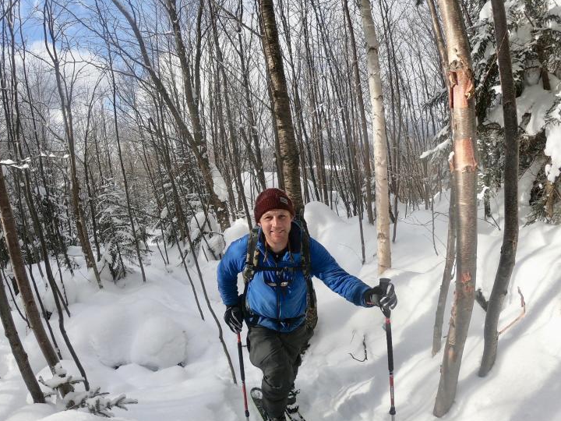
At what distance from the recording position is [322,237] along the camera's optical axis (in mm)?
8696

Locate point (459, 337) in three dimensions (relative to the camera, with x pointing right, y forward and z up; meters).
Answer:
(1.33, 2.92, -0.95)

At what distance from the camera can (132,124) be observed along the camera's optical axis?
16245mm

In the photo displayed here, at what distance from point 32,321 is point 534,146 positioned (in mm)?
6343

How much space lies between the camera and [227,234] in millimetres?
9593

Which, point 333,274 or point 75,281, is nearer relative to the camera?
point 333,274

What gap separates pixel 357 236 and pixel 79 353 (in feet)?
19.3

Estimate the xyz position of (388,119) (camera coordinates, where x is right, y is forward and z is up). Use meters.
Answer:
(4.99, 17.96, 4.23)

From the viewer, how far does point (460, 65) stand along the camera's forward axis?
2.62 metres

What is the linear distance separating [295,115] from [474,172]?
9.43 m

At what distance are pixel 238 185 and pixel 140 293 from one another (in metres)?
3.78

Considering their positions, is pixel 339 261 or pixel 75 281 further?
pixel 75 281

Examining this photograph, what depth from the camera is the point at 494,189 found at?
18.7ft

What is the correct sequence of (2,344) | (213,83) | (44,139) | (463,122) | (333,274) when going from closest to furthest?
(463,122)
(333,274)
(2,344)
(44,139)
(213,83)

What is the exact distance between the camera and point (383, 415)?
344 cm

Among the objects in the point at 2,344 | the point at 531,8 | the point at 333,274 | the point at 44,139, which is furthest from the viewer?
the point at 44,139

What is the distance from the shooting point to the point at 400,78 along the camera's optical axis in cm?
1313

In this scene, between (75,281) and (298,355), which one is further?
(75,281)

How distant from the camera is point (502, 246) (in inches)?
114

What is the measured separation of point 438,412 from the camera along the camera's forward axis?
3094 mm

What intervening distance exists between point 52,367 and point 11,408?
5.70 feet

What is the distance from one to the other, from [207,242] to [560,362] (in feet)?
31.1

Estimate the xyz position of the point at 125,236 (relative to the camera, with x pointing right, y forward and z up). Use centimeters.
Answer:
(-482, 1156, -81)
